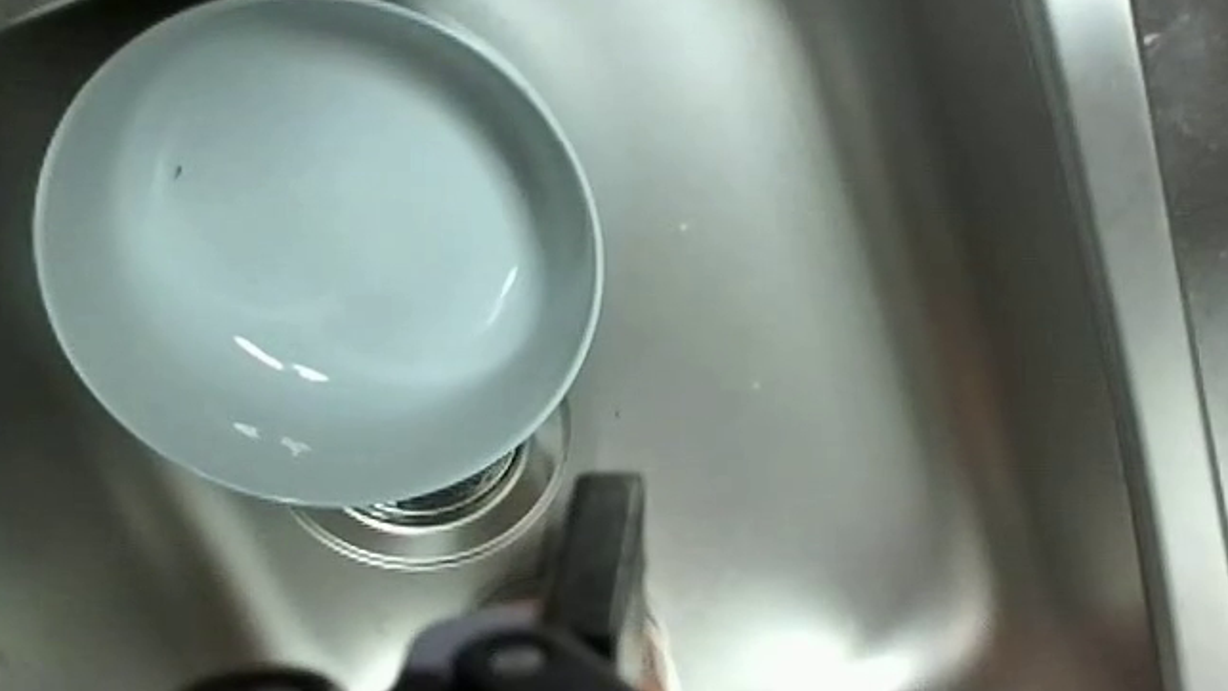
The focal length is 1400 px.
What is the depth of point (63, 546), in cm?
54.3
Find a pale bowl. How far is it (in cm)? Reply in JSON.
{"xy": [314, 249], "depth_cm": 52.4}
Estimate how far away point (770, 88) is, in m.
0.526
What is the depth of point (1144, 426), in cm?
44.8
